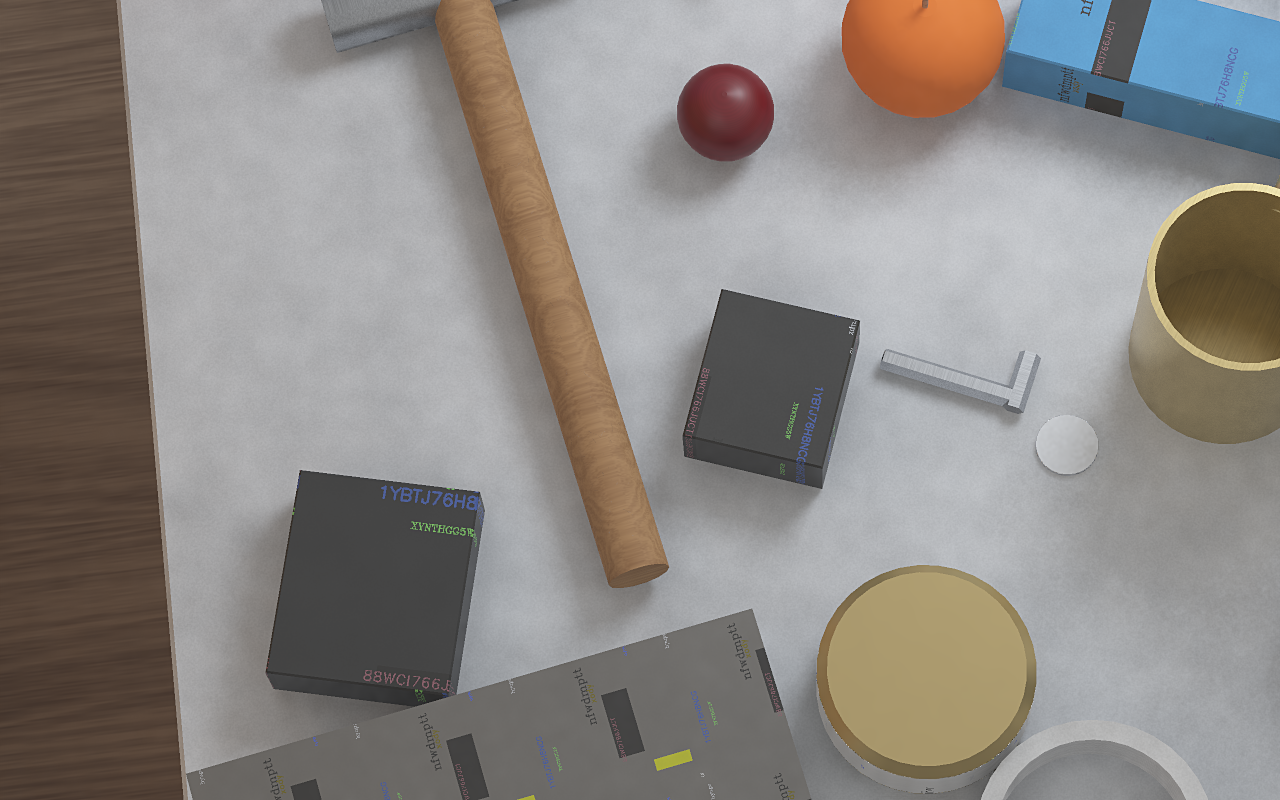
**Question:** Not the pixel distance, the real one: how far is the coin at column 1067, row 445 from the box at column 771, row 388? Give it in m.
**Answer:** Around 0.12 metres

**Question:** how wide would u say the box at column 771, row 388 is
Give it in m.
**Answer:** Around 0.06 metres

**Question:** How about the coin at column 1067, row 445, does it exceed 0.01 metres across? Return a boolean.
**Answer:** True

